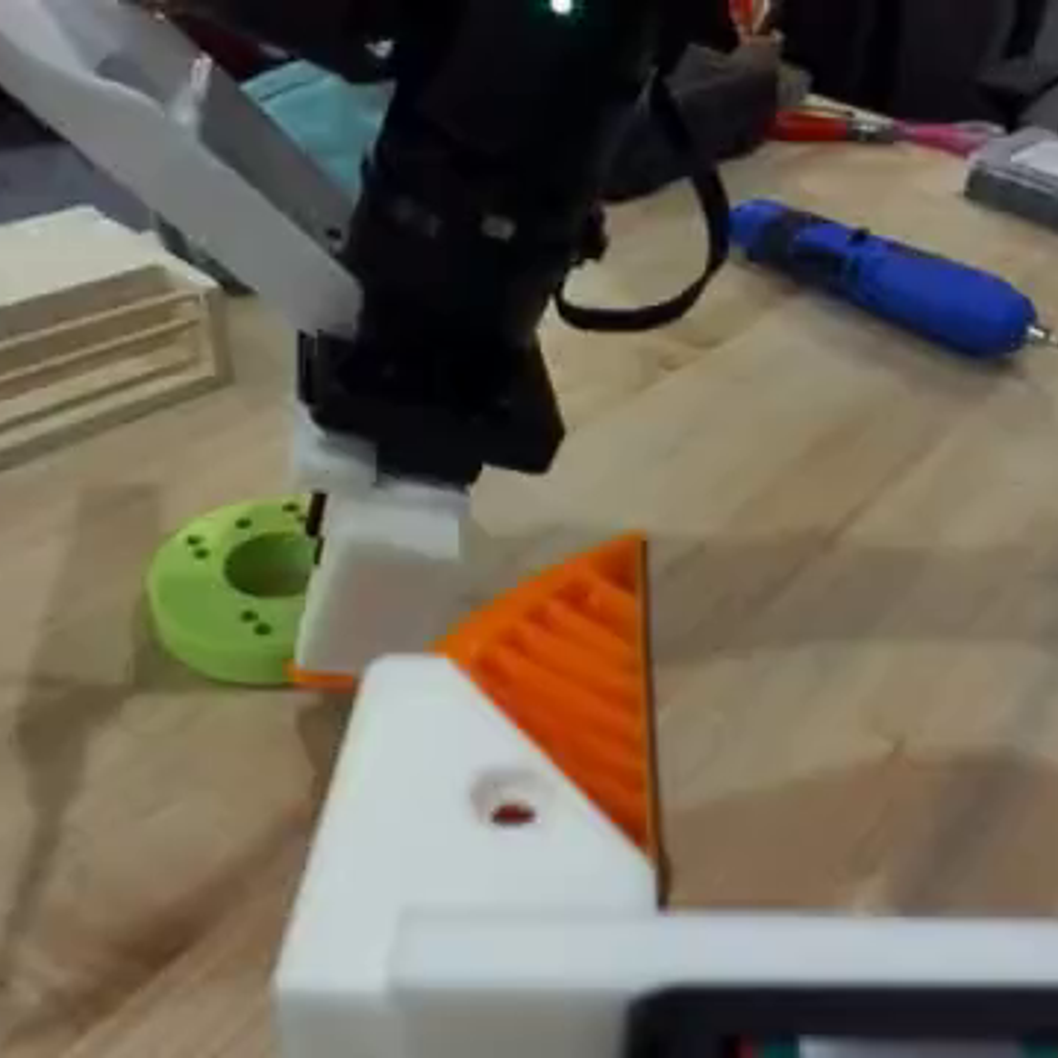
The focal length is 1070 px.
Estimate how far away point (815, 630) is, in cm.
42.6
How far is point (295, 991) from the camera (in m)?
0.111
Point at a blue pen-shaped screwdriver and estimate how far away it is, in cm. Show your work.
Pixel: (880, 271)
Edges: (879, 319), (906, 245)
Span in pixels = √((906 - 879)² + (319 - 245)²) = 79 px
True span ≈ 4.6 cm
Distance = focal length · true span / span in pixels = 1070 · 4.6 / 79 = 62.3 cm
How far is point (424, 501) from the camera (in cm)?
30.2
